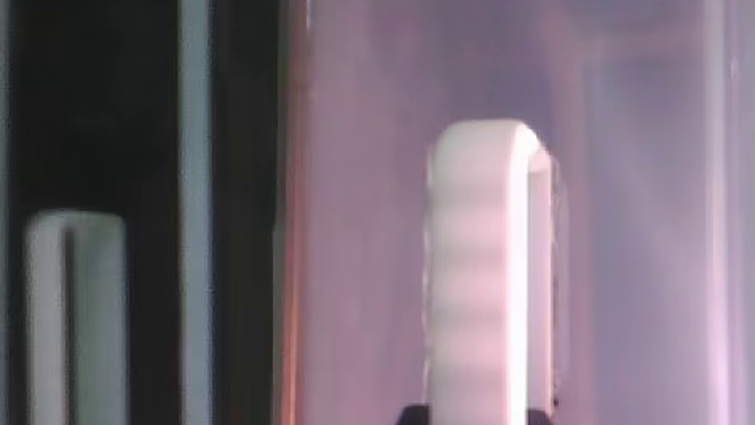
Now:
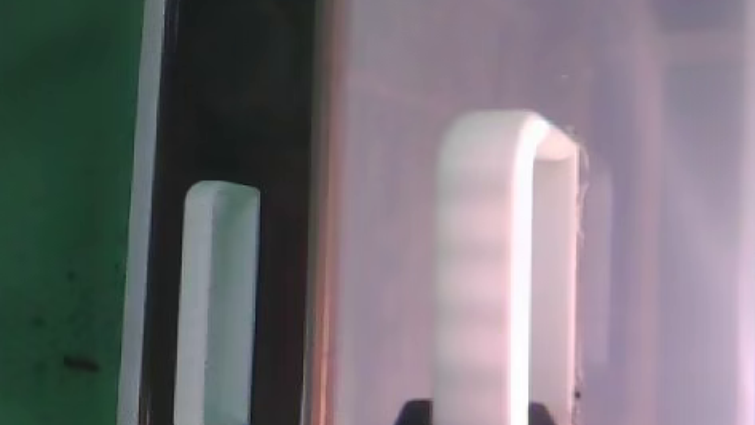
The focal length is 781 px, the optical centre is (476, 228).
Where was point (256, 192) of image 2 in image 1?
[118, 221]
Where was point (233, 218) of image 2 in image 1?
[94, 251]
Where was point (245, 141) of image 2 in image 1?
[106, 164]
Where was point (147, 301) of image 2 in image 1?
[2, 352]
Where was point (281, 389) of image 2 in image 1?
out of view
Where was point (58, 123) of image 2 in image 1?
out of view
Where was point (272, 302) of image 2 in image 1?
[145, 344]
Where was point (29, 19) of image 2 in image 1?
out of view
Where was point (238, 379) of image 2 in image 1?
out of view
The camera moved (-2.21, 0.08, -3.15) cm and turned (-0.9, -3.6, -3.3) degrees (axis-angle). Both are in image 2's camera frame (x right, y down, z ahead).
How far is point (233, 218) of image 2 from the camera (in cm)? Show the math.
In image 1: (94, 251)
Lens distortion: small
Without the rotation = (94, 251) rotated by (0.9, 3.6, 3.3) degrees = (153, 218)
Disparity in x = 153 − 233 = -80 px
Pixels from centre = 153 − 476 = -323 px
Depth = (focal length × move right − pixels from centre × move ahead) ÷ disparity = (781 × (-2.21) − (-323) × (-3.15)) ÷ (-80) = (-1726.01 − 1017.45) ÷ (-80) = -2743.46 ÷ (-80) = 34.3 cm
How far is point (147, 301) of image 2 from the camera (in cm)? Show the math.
In image 1: (2, 352)
Lens distortion: small
Without the rotation = (2, 352) rotated by (0.9, 3.6, 3.3) degrees = (62, 310)
Disparity in x = 62 − 147 = -85 px
Pixels from centre = 62 − 476 = -414 px
Depth = (focal length × move right − pixels from centre × move ahead) ÷ disparity = (781 × (-2.21) − (-414) × (-3.15)) ÷ (-85) = (-1726.01 − 1304.1) ÷ (-85) = -3030.11 ÷ (-85) = 35.6 cm
